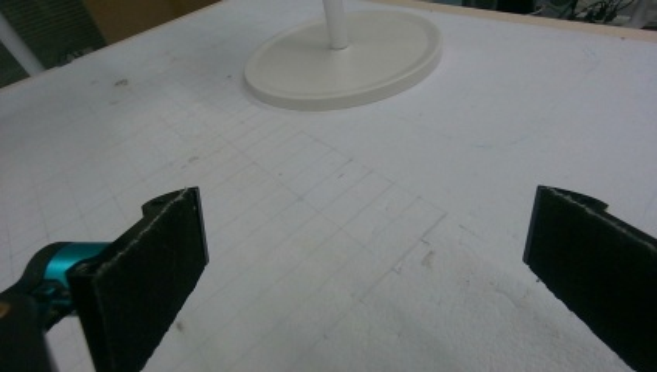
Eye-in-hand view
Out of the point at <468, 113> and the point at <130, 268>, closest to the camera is the point at <130, 268>.
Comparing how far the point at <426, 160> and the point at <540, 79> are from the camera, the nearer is the point at <426, 160>.
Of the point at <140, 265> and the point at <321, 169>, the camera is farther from the point at <321, 169>.
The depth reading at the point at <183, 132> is 30.9 cm.
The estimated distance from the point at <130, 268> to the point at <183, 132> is 27.3 cm.
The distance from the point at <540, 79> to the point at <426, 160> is 13.4 cm.
